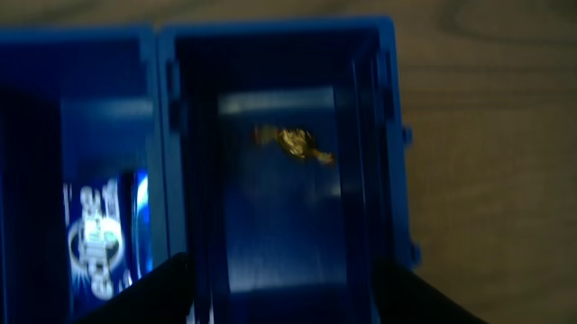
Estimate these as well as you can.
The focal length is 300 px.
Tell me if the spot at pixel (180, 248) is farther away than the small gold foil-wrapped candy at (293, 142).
No
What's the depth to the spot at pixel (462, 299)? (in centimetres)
It's 20.6 cm away.
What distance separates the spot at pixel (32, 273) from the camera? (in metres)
The camera is 0.156 m from the spot at pixel (32, 273).
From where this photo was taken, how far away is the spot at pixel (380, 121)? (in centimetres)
About 12.9 cm from the camera.
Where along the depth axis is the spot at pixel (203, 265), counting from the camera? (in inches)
It's roughly 5.3 in from the lens.
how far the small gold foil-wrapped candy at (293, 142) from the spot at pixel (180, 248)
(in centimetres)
roughly 10.5 cm
